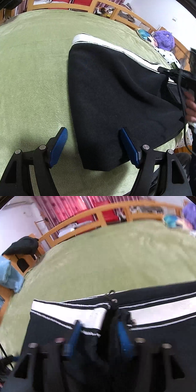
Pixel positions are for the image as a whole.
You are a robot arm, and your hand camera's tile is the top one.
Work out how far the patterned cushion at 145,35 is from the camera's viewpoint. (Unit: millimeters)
816 mm

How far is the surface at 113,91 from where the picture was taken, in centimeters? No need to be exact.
16 cm

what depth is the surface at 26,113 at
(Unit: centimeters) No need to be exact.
10 cm

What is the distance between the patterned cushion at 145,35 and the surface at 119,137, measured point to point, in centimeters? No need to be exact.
120 cm

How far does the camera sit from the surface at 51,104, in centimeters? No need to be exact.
12 cm

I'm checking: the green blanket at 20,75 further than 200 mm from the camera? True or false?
false

